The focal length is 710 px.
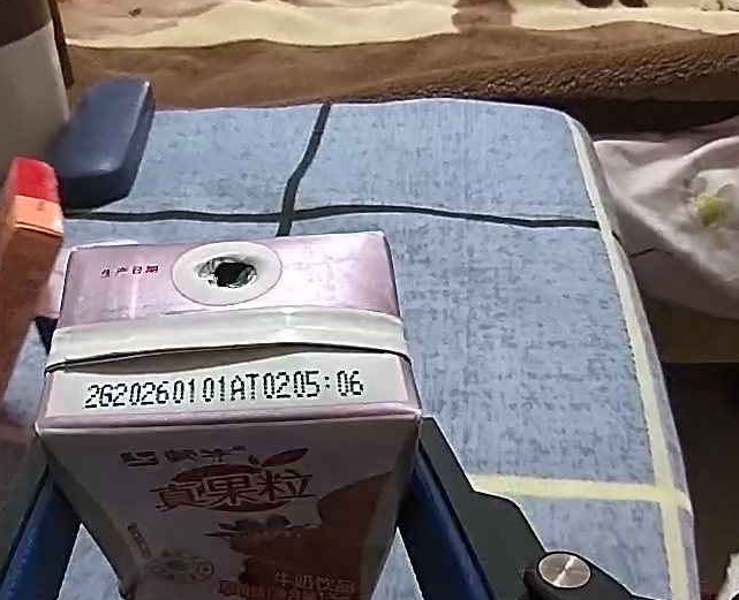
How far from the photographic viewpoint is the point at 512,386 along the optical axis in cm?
26.0

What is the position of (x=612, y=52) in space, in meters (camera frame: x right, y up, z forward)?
(0.206, 0.196, 0.535)

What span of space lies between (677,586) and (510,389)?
9.8 cm

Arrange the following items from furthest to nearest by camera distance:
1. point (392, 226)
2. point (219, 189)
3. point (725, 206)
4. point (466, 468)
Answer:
point (725, 206), point (219, 189), point (392, 226), point (466, 468)

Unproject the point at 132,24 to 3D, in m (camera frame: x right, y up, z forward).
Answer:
(-0.295, 0.354, 0.823)

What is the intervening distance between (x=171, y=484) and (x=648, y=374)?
219 millimetres

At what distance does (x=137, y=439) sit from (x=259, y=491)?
2.0cm

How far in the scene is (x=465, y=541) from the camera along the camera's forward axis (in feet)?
0.289

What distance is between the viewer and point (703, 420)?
2.306 feet

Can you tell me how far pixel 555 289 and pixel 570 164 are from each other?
0.115 metres

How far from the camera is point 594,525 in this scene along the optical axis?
0.209 meters

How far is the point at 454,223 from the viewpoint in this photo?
341 millimetres

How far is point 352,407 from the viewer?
3.40 inches

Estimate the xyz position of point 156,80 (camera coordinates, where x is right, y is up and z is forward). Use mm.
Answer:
(-210, 222, 666)

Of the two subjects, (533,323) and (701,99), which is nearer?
(533,323)

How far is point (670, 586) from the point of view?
0.189 meters

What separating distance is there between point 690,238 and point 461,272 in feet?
0.936

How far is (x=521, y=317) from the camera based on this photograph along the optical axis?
11.39 inches

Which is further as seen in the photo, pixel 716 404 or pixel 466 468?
pixel 716 404

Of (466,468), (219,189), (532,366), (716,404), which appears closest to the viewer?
(466,468)

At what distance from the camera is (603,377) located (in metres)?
0.259

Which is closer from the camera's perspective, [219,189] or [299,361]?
[299,361]
